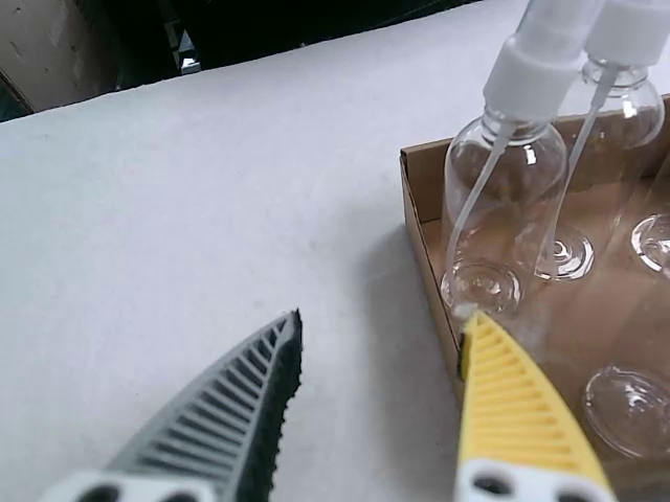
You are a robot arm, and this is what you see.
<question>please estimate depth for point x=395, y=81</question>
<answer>Roughly 36.2 cm.</answer>
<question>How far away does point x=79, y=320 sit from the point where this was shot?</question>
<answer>Approximately 25.8 cm.</answer>
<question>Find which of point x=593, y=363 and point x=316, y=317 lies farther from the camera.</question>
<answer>The more distant is point x=316, y=317.</answer>
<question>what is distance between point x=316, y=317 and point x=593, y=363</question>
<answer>12.5 cm</answer>
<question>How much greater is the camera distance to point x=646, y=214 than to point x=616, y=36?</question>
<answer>That's about 9.0 cm.</answer>
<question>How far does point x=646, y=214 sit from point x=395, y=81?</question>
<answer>Approximately 19.8 cm.</answer>
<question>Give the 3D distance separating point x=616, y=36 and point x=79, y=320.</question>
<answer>27.7 cm</answer>
